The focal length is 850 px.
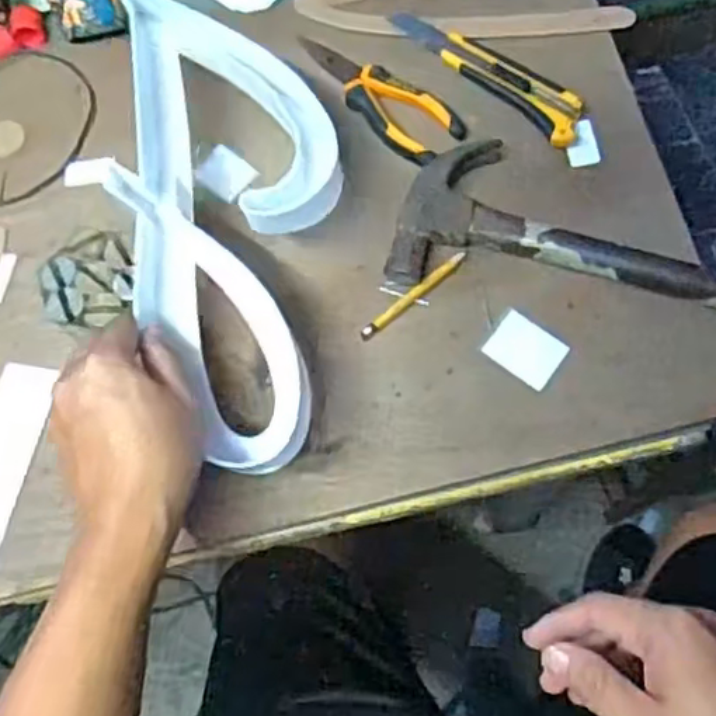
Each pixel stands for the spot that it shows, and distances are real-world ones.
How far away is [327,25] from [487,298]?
0.263 m

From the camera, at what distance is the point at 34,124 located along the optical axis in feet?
2.223

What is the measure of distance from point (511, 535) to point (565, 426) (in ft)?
2.385

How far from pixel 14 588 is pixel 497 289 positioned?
0.370 metres

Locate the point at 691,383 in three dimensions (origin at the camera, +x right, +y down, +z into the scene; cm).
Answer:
(23.1, 1.8, 57.3)

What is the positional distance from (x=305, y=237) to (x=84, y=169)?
0.181m

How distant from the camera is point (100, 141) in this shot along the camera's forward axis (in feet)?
2.234

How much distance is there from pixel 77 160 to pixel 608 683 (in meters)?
0.517

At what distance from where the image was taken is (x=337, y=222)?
2.083ft

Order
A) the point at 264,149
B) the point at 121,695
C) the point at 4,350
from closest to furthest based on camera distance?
the point at 121,695, the point at 4,350, the point at 264,149

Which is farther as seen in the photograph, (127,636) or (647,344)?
(647,344)

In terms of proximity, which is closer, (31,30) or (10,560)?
(10,560)

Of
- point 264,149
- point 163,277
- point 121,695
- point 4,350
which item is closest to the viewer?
point 121,695

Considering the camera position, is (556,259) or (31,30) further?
(31,30)

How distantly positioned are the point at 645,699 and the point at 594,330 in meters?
0.262

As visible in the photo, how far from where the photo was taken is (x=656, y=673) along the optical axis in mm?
400

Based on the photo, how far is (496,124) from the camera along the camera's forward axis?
63.7 centimetres

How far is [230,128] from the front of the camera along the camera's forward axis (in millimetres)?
698

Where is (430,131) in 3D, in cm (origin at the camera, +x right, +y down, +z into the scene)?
(5.5, -17.2, 62.9)

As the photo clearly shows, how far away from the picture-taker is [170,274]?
575 millimetres

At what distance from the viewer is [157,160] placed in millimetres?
591

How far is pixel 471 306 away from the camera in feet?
1.986

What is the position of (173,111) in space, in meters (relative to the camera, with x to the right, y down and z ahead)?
(-0.130, -0.175, 0.601)
